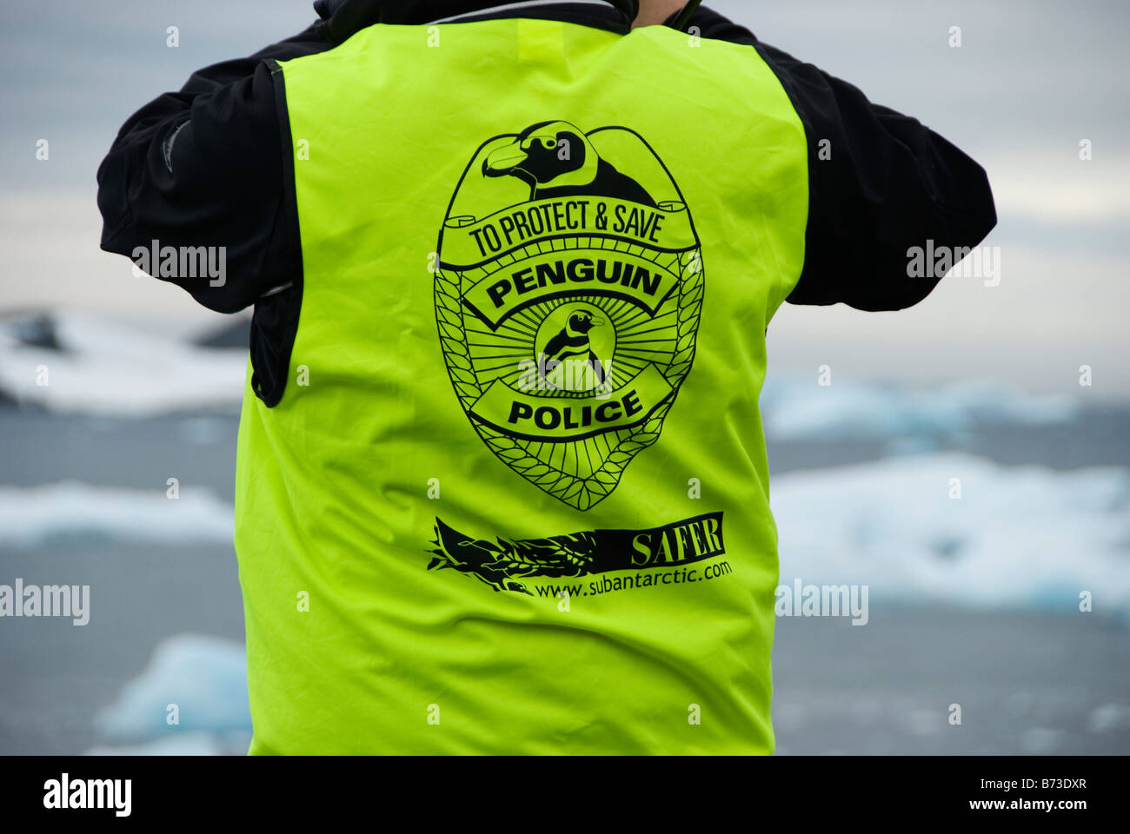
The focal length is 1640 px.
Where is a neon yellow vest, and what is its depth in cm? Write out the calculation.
Location: (523, 398)
Edge pixels: (478, 748), (574, 25)
Span in the image = sqrt((574 - 478)^2 + (748 - 25)^2) = 729 px
Actual span: about 54.0 cm
Distance = focal length * actual span / span in the image = 1640 * 54.0 / 729 = 121.5 cm
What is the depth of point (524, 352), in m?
1.22
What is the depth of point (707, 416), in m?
1.25
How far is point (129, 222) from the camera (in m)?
1.22
